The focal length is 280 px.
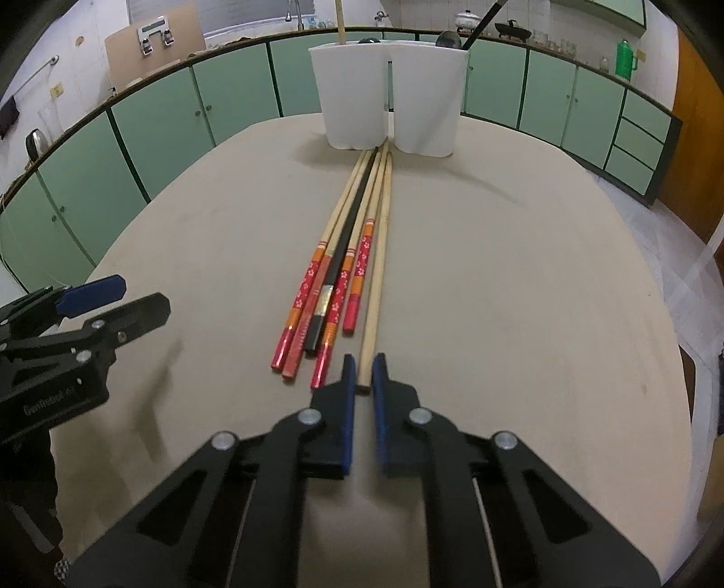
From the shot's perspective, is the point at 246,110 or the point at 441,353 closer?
the point at 441,353

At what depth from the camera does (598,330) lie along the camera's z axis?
12.6cm

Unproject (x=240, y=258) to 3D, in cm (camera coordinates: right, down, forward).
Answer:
(-8.8, -2.7, 18.3)

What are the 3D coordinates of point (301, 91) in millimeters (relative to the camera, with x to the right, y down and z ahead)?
(-371, -1214, 1280)

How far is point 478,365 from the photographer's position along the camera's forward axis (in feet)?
0.408

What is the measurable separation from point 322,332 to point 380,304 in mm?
35

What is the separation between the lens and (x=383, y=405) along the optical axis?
0.292 ft

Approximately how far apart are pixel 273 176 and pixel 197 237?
0.101 m

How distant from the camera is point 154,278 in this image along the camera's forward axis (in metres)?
0.181

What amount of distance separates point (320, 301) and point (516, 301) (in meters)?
0.113

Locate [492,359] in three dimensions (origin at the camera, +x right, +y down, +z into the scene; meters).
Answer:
(0.064, 0.032, 0.125)

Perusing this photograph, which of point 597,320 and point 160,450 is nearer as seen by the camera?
point 160,450

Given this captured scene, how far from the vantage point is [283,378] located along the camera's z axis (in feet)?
0.420

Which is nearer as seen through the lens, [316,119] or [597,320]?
[597,320]

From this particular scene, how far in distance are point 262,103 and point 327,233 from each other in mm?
1524

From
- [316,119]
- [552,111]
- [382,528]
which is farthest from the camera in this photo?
[552,111]

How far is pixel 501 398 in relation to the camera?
0.113 m

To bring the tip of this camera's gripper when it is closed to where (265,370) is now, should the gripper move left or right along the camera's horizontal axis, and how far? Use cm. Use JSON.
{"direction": "left", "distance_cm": 5.1}

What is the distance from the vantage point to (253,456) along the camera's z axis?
6.5 cm

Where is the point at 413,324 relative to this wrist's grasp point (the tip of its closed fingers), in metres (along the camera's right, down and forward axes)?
(0.025, -0.022, 0.013)

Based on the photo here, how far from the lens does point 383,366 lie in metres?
0.112

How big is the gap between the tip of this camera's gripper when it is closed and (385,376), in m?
0.025

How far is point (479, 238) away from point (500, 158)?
6.28 inches

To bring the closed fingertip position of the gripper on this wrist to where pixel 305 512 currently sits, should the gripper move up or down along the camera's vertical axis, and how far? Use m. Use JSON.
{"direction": "down", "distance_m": 0.054}

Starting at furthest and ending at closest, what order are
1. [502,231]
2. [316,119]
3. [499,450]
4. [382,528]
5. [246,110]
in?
[246,110]
[316,119]
[502,231]
[382,528]
[499,450]

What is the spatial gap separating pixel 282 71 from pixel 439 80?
1.508 meters

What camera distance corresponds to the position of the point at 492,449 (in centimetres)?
6.4
